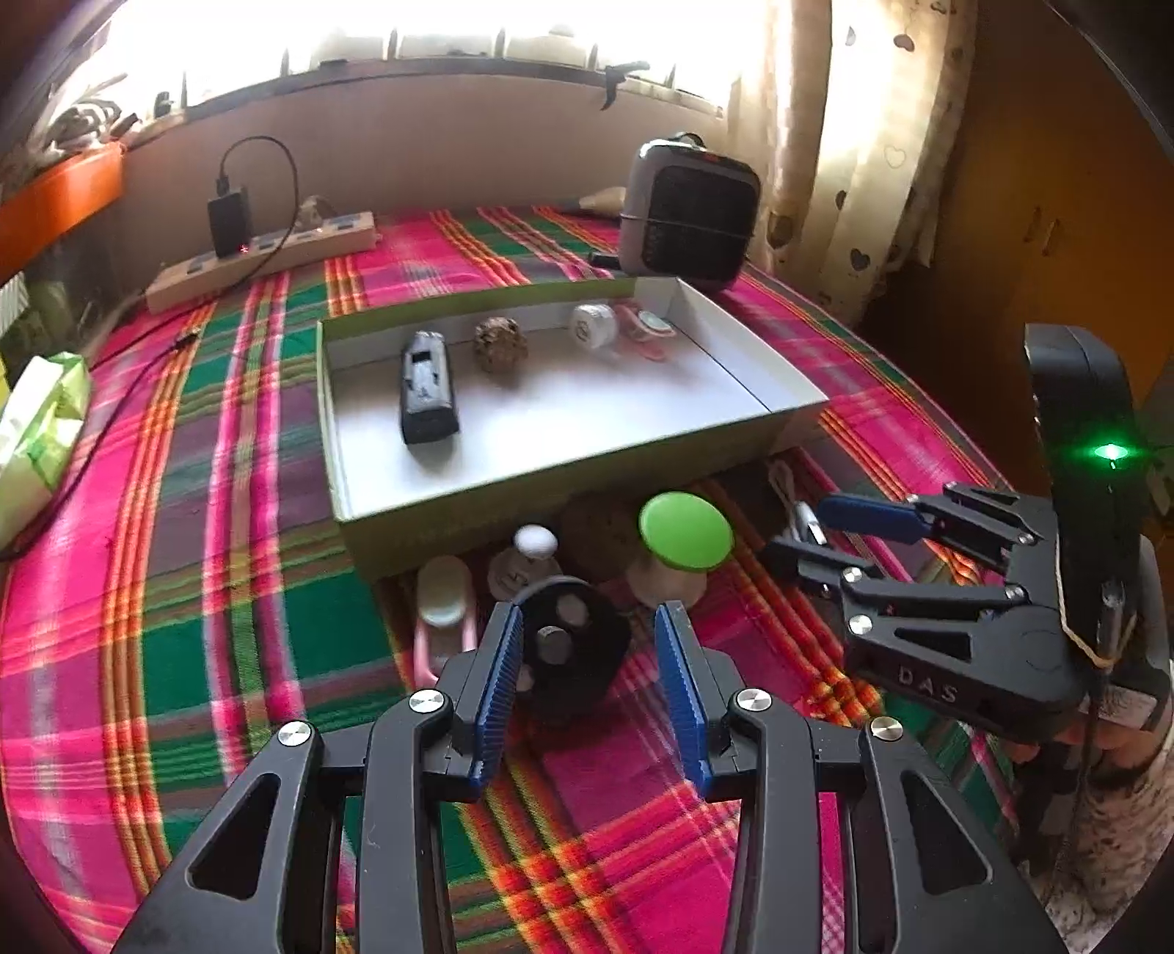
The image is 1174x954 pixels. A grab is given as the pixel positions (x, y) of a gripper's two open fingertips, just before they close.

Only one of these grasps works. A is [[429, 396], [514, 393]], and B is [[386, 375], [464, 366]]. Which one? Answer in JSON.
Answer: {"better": "B", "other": "finger_hits_object"}

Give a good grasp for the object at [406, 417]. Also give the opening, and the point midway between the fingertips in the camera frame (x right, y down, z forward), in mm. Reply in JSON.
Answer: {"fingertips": [[382, 402], [473, 392]], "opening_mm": 47, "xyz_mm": [-79, -51, 212]}

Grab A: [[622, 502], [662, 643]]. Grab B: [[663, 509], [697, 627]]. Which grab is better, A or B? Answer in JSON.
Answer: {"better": "B", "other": "blocked"}

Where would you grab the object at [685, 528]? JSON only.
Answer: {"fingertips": [[580, 547], [748, 574]]}

